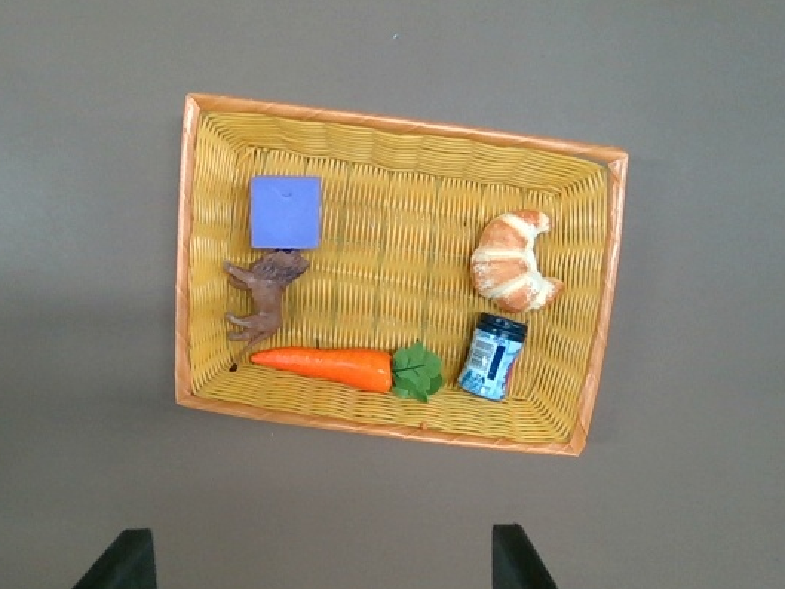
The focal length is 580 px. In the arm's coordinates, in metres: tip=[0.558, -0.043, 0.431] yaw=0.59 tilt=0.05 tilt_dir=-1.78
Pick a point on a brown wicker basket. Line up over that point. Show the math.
Brown wicker basket: pixel (411, 189)
Going straight down, the gripper lands at: (364, 322)
Error right in the picture ≈ 0.048 m
Error up in the picture ≈ 0.131 m
Picture right, in the arm's axes = (cos(yaw), sin(yaw)) = (cos(0.59), sin(0.59)) = (0.831, 0.556)
Picture up, in the arm's axes = (-sin(yaw), cos(yaw)) = (-0.556, 0.831)
Move = error right × picture right + error up × picture up = 0.048 × (0.831, 0.556) + 0.131 × (-0.556, 0.831) = (-0.033, 0.136) m
New position = tip + move = (0.558, -0.043) + (-0.033, 0.136) = (0.525, 0.093) m
Distance to move = √((-0.033)² + 0.136²) = 0.140 m
Lined up to begin with (within 0.02 m)? 0.140 ≥ 0.02, so no
